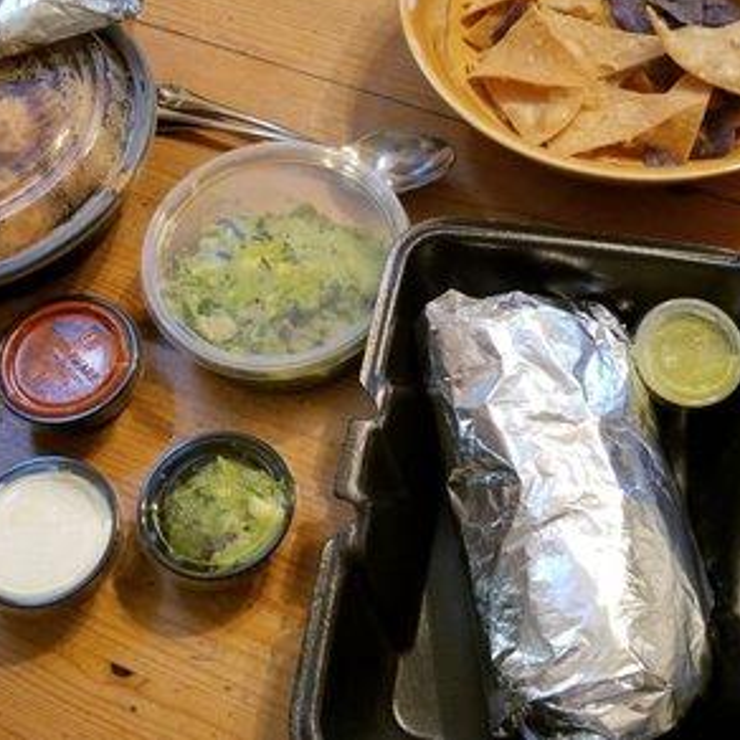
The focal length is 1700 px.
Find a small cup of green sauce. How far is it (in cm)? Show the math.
Location: (216, 508)
Endpoints: (150, 558), (280, 457)
Size in pixels = sqrt((280 - 150)^2 + (558 - 457)^2) = 165 px
Actual size: about 6.5 cm
Depth = focal length * actual size / size in pixels = 1700 * 6.5 / 165 = 67.0 cm
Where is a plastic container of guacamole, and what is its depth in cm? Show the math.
Location: (272, 262)
Endpoints: (160, 328), (389, 188)
Size in pixels = sqrt((389 - 160)^2 + (328 - 188)^2) = 268 px
Actual size: about 11.6 cm
Depth = focal length * actual size / size in pixels = 1700 * 11.6 / 268 = 73.6 cm
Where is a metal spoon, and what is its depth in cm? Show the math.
Location: (366, 150)
Endpoints: (155, 102), (449, 168)
Size in pixels = sqrt((449 - 155)^2 + (168 - 102)^2) = 301 px
Actual size: about 13.5 cm
Depth = focal length * actual size / size in pixels = 1700 * 13.5 / 301 = 76.2 cm
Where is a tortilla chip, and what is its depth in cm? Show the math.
Location: (622, 117)
Endpoints: (548, 145), (705, 95)
Size in pixels = sqrt((705 - 548)^2 + (145 - 95)^2) = 165 px
Actual size: about 7.0 cm
Depth = focal length * actual size / size in pixels = 1700 * 7.0 / 165 = 72.1 cm
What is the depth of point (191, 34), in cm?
81.7
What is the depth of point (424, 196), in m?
0.765
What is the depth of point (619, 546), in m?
0.617
